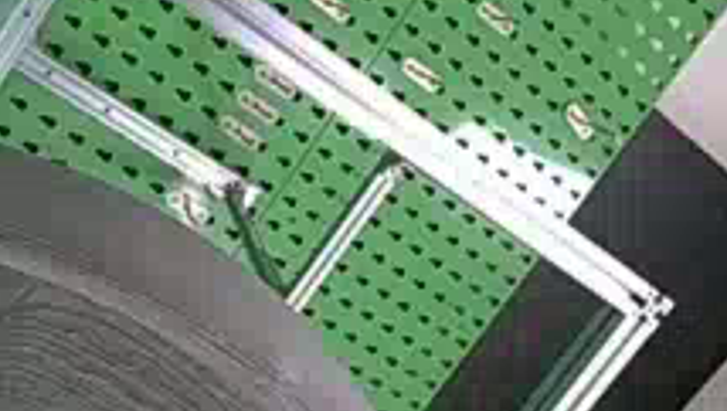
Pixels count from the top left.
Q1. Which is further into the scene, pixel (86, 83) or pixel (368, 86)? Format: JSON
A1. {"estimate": "pixel (86, 83)"}

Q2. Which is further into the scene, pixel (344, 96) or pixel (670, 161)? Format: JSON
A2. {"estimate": "pixel (670, 161)"}

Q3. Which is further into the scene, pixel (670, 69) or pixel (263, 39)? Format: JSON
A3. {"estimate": "pixel (670, 69)"}

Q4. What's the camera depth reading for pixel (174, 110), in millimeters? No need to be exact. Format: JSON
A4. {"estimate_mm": 1132}

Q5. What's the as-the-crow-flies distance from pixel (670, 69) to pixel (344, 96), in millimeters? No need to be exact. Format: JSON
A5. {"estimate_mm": 1217}

